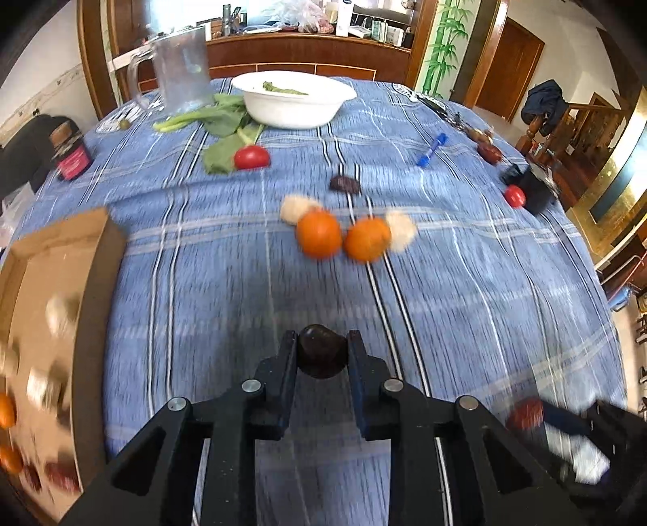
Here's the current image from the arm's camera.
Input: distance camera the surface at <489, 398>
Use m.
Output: Around 0.127m
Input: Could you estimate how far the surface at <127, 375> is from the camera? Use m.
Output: Around 0.113m
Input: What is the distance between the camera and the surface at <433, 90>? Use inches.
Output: Around 29.7in
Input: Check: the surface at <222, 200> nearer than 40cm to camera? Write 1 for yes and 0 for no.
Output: 1
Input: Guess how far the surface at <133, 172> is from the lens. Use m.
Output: Around 0.209m
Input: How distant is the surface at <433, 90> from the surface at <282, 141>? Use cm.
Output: Around 94.2cm
